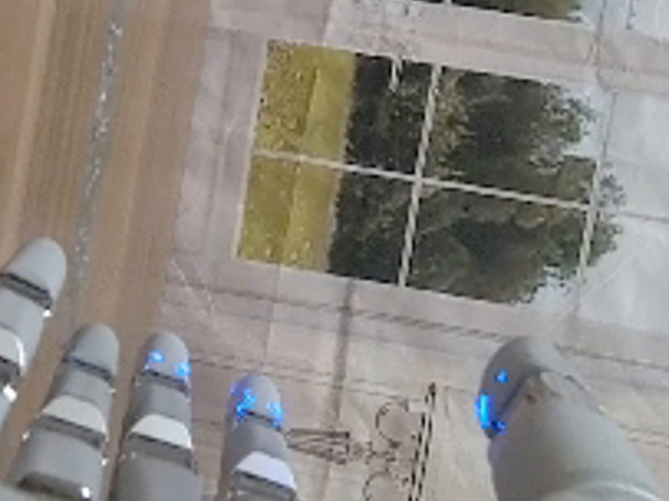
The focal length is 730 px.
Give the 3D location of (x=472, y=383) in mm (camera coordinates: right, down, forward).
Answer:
(101, 95, 559)

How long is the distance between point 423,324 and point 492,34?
0.20m

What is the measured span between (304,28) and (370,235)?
0.15 meters

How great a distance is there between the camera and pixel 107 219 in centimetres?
32.4

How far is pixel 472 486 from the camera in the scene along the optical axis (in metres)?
0.55

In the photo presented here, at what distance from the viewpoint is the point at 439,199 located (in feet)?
1.87

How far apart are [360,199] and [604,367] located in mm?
215

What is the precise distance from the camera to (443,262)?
0.57m

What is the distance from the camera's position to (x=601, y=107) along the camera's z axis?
0.58m

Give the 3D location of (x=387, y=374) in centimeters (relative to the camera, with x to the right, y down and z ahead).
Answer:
(3.7, 8.8, 55.6)

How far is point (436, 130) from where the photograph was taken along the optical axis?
1.877 feet

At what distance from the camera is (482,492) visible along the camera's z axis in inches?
21.82

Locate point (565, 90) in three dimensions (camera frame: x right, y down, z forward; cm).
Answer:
(16.3, -10.3, 58.2)

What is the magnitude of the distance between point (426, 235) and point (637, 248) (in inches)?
6.07

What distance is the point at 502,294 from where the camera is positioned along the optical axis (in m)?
0.57

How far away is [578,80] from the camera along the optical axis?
583 millimetres
